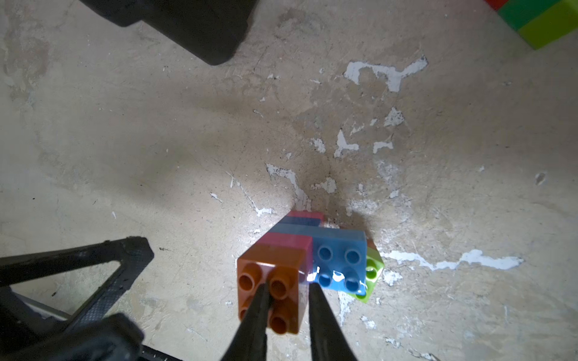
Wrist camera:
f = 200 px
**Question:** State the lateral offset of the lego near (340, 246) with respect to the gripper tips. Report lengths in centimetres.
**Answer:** Should be 3.1 centimetres right.

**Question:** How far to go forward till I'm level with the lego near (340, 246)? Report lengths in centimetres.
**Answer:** 3.1 centimetres forward.

